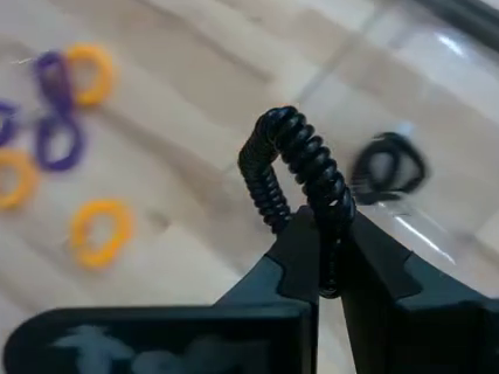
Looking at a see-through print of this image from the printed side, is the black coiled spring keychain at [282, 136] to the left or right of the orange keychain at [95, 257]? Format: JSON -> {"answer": "right"}
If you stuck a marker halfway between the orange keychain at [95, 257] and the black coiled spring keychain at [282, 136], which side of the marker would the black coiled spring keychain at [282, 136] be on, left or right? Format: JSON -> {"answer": "right"}
